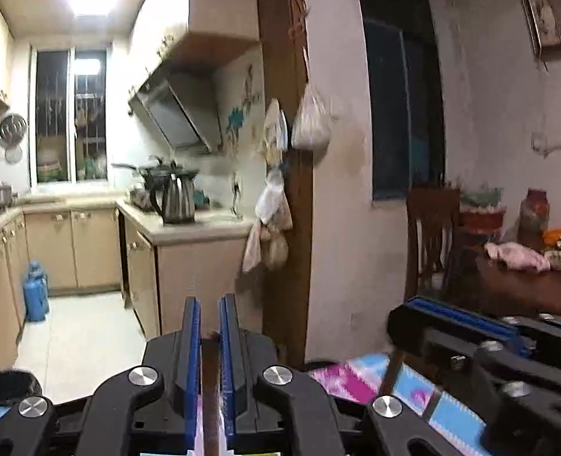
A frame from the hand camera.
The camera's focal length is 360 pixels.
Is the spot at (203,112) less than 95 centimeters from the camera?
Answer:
no
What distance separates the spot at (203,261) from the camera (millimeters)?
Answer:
approximately 1546 millimeters
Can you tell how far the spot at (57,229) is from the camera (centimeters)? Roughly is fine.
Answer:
approximately 242 centimeters
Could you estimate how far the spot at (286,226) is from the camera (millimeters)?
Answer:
approximately 1466 millimeters
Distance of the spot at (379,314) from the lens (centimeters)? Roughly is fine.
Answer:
approximately 183 centimeters
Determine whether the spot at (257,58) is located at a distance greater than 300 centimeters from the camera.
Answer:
no
